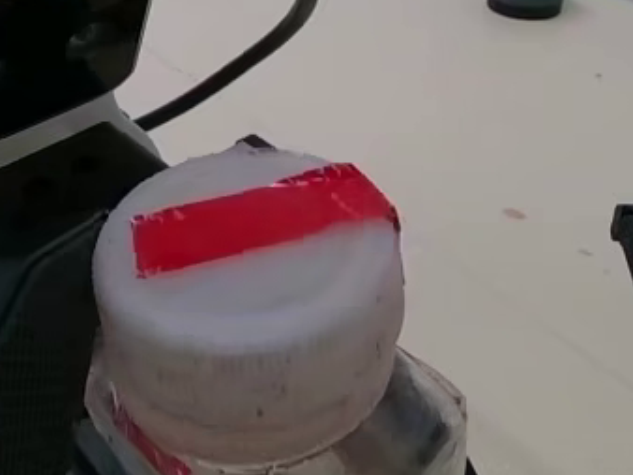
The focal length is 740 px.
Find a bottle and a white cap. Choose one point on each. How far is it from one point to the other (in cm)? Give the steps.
Bottle: at (259, 404), depth ≈ 8.9 cm
White cap: at (251, 358), depth ≈ 8.6 cm
Offset across the image ≈ 0.6 cm
Depth offset = 8.9 − 8.6 = 0.3 cm
Straight-line distance = √(offset across the image² + depth offset²) = √(0.6² + 0.3²) = 0.7 cm
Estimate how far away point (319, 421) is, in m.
0.09
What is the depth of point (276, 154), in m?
0.11
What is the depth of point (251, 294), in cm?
9.1
